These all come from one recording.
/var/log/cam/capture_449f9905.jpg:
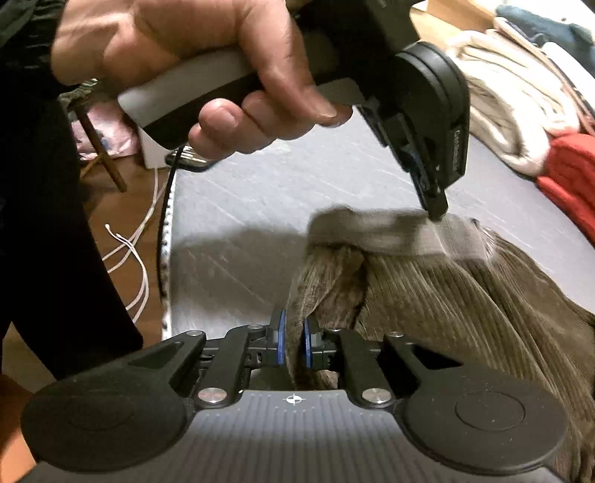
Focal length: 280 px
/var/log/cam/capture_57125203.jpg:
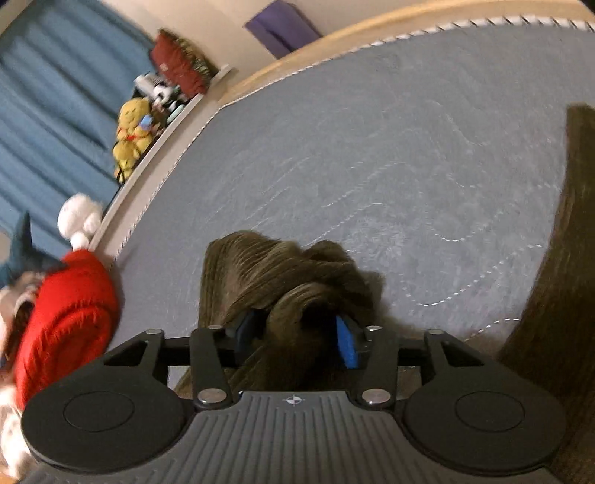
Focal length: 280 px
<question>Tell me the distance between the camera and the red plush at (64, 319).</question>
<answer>52.8 cm</answer>
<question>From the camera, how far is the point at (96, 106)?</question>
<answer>124.2 cm</answer>
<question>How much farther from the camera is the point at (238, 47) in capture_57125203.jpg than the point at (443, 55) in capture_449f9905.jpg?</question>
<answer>95.5 cm</answer>
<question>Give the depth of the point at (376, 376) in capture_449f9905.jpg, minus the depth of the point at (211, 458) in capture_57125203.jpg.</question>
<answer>2.7 cm</answer>
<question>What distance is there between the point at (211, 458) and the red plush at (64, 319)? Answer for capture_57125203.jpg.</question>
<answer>78.1 cm</answer>
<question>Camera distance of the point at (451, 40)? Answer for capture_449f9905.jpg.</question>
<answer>76.6 cm</answer>
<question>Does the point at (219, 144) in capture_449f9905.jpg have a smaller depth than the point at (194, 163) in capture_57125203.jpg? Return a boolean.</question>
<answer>True</answer>
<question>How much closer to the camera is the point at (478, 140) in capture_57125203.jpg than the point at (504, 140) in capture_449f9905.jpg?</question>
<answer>47.2 cm</answer>
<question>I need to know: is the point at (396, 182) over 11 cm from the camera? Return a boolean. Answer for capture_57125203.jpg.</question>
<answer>True</answer>
